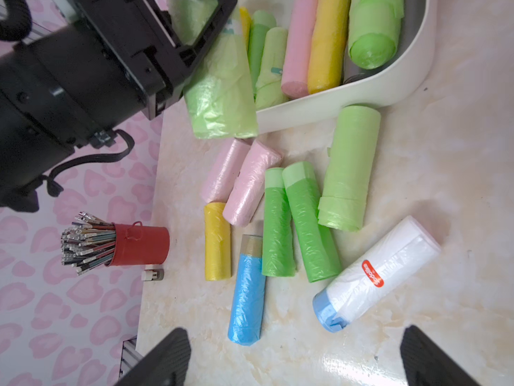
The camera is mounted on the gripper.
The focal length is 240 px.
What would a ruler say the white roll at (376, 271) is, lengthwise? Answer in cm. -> Roughly 14.5 cm at its longest.
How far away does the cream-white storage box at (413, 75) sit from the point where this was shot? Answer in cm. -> About 24.6 cm from the camera.
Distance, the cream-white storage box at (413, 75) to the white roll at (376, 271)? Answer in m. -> Around 0.192 m, point to point.
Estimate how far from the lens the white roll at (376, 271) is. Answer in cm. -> The camera is 24.2 cm from the white roll at (376, 271).
